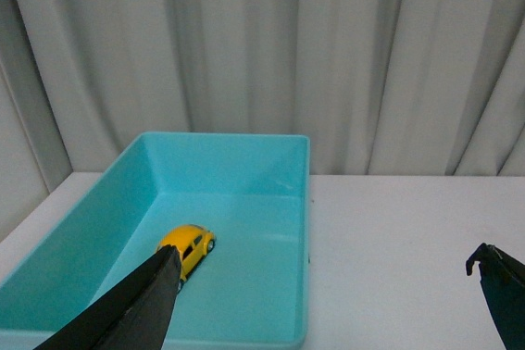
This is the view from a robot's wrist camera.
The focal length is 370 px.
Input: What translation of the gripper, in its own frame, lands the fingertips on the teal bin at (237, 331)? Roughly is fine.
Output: Left 60 mm / down 250 mm / forward 158 mm
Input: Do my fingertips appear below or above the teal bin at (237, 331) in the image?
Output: Above
